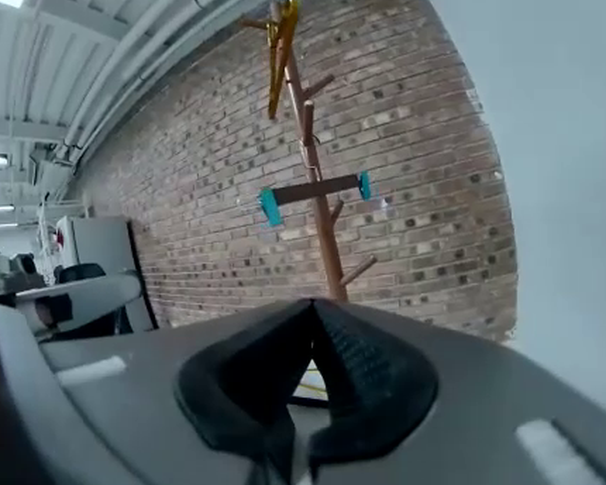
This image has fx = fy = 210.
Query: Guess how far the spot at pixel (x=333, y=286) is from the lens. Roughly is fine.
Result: roughly 42 centimeters
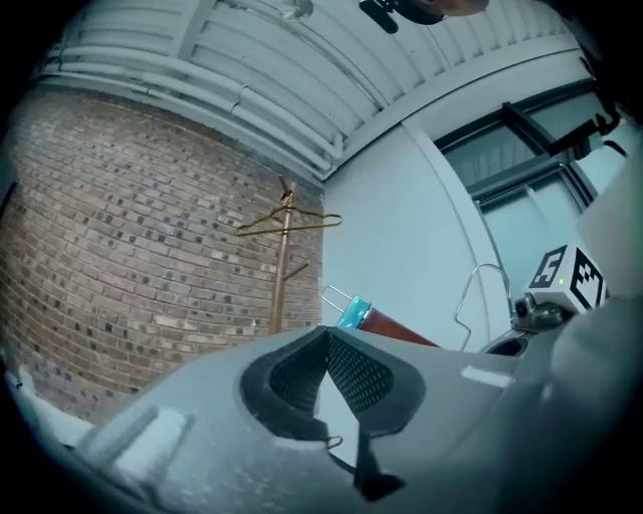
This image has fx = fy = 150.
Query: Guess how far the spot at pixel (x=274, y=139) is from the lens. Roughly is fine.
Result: roughly 103 centimeters
